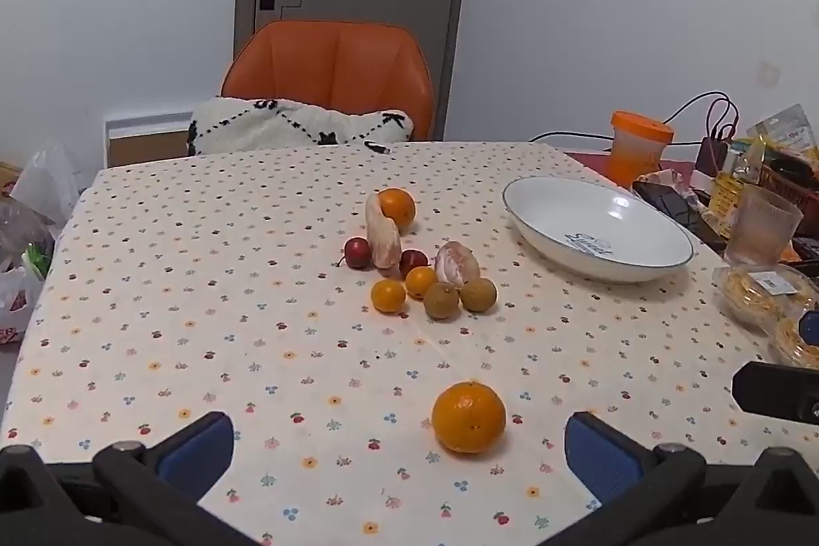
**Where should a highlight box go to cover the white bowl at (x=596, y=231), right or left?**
right

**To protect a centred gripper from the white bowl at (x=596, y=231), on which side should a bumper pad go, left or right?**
right

